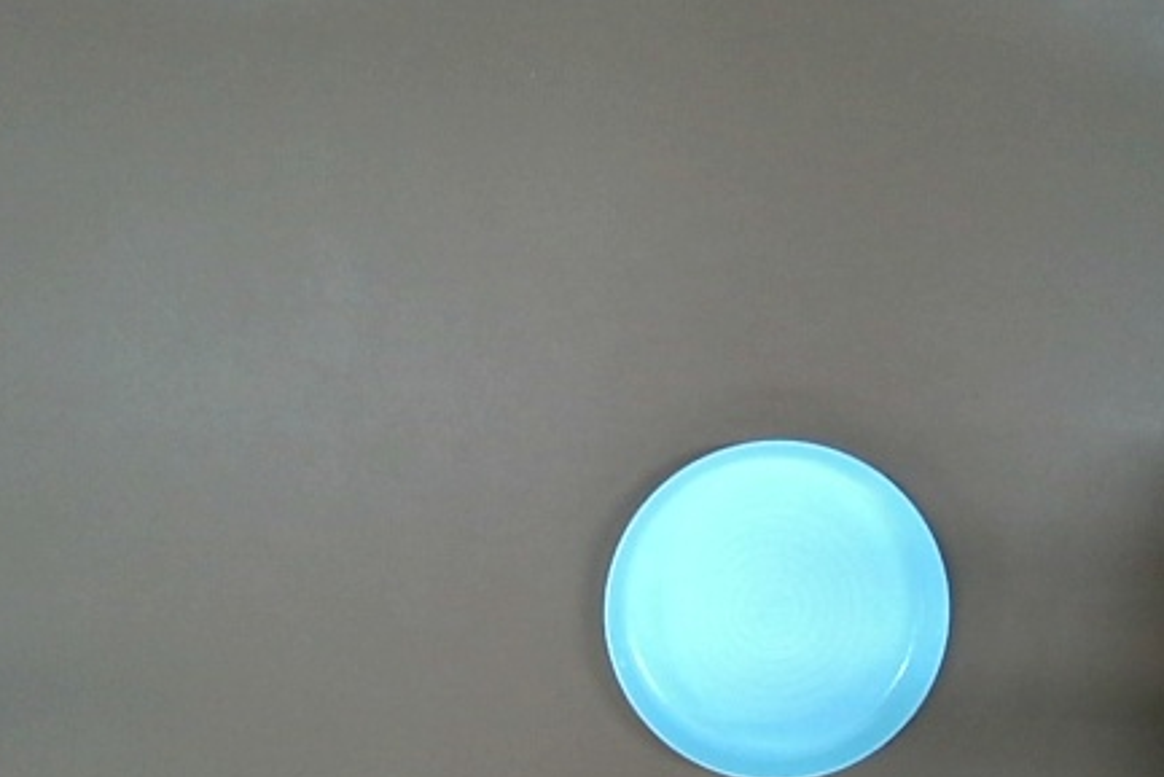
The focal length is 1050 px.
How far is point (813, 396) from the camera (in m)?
0.570
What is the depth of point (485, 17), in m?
0.553
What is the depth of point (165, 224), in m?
0.563
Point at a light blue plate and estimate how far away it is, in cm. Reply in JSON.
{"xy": [775, 590], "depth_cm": 57.6}
